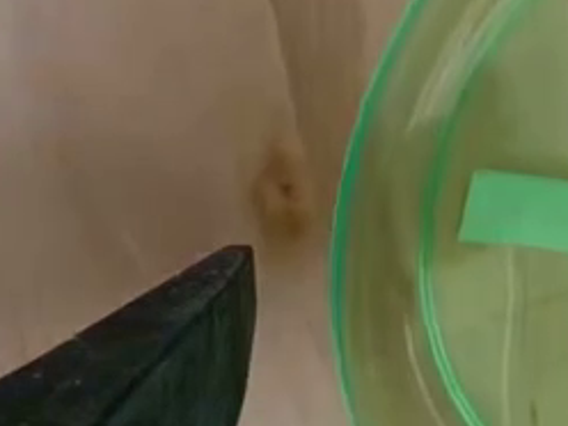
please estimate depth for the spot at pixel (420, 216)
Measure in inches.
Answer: The depth is 4.7 in.
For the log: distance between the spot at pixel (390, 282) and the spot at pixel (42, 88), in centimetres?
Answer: Roughly 6.0 cm.
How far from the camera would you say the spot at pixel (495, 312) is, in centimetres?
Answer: 12.5 cm or so.
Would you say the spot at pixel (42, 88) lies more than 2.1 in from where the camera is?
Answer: Yes.
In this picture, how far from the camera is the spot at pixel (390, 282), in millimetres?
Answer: Somewhere near 121 mm.
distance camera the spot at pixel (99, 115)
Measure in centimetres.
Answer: It's roughly 10.9 cm from the lens.
